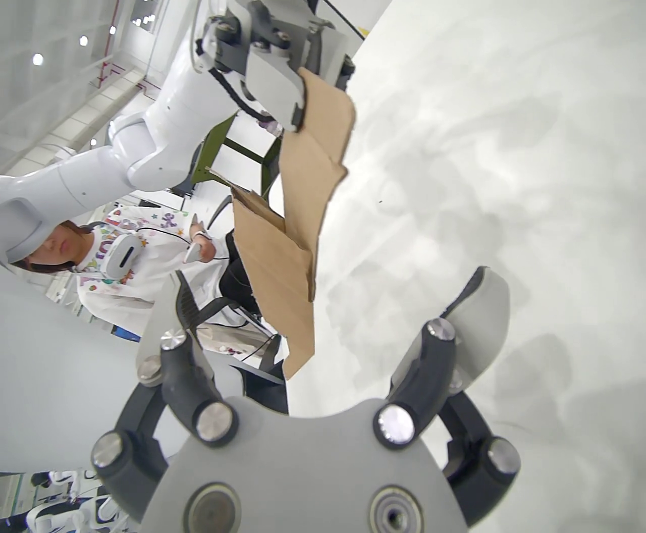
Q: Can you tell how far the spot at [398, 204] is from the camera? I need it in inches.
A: 12.1 in
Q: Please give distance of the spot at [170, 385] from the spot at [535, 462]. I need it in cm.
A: 23.1 cm
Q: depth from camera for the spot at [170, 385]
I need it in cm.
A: 6.4 cm
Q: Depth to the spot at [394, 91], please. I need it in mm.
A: 364 mm
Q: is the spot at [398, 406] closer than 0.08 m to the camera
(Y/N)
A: Y
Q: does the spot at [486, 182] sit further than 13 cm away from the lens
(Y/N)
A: Y
